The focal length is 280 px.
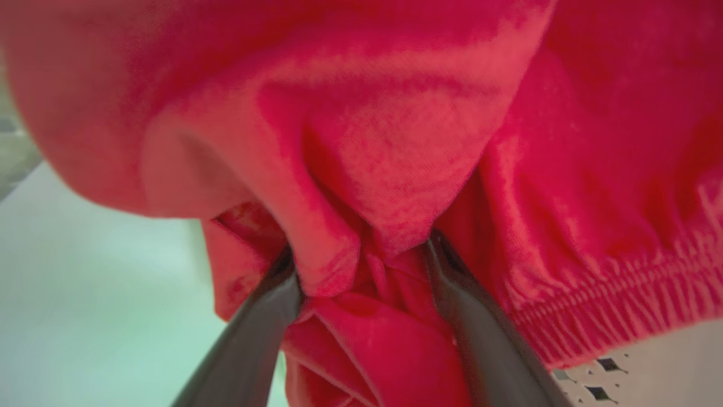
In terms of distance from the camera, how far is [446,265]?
0.083 metres

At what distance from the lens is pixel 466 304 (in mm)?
72

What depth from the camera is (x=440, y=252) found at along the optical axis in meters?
0.088
